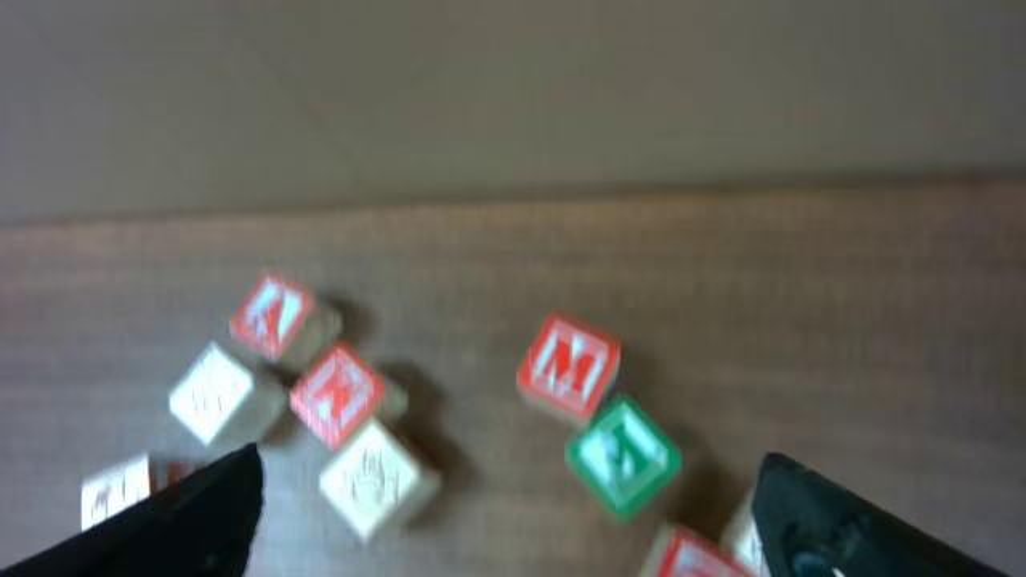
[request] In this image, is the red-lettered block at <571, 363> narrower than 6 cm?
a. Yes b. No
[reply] a
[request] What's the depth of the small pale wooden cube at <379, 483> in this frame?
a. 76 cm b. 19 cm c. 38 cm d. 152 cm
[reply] b
